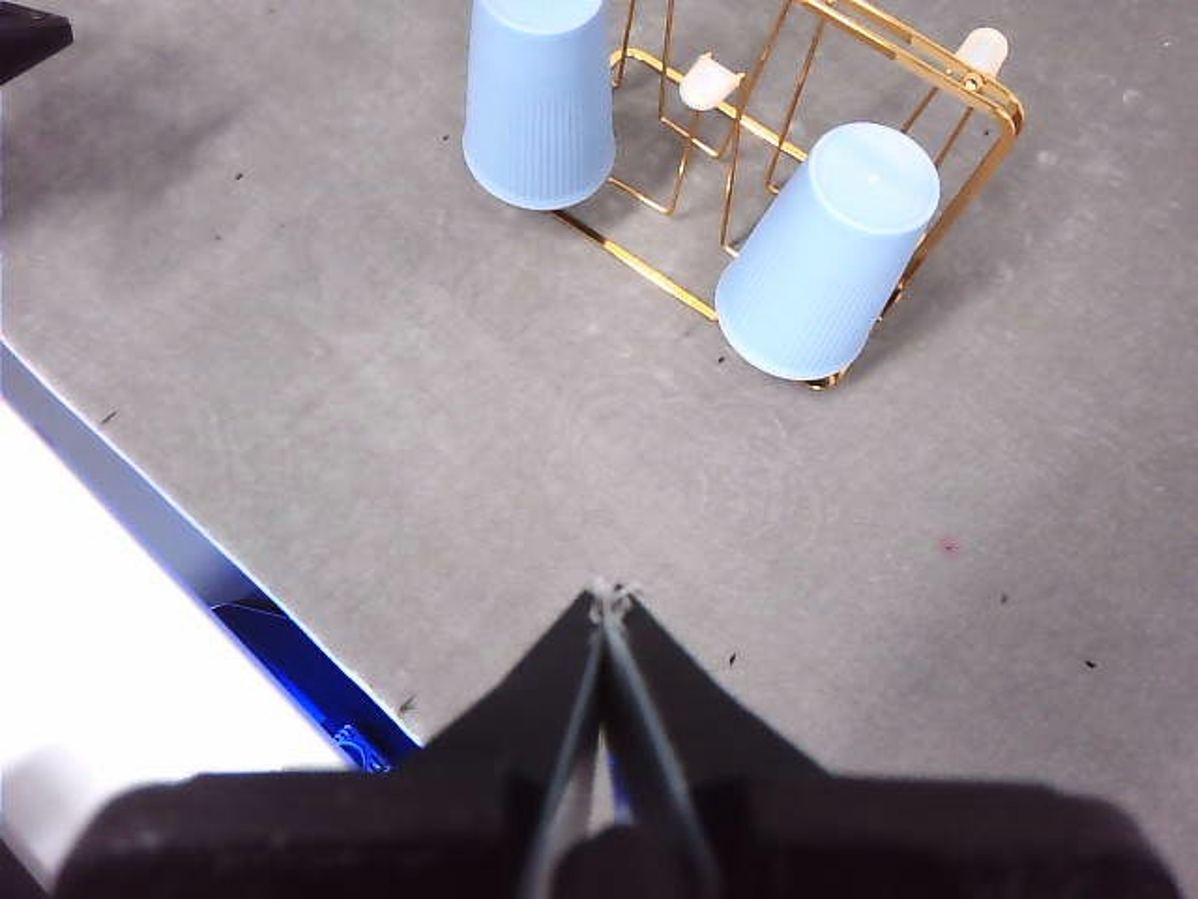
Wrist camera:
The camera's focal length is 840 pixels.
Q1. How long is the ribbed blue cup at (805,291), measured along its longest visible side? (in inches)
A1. 5.0 inches

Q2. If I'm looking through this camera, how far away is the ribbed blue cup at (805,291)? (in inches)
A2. 14.7 inches

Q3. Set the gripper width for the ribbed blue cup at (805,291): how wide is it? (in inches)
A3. 2.5 inches

